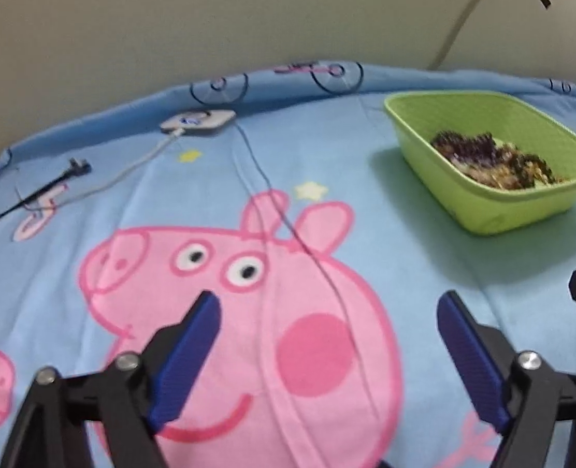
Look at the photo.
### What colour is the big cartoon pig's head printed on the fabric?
The cartoon pig's head is pink.

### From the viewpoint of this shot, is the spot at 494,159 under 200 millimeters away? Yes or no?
No.

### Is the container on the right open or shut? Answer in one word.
Open

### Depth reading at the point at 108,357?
About 165 millimeters from the camera.

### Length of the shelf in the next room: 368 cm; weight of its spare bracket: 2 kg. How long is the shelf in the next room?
The shelf in the next room is 368 cm long.

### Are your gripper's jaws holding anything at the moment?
No, there is nothing between my gripper's jaws.

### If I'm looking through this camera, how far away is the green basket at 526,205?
Depth: 161 millimeters.

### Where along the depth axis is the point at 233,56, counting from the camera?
Somewhere near 371 millimeters.

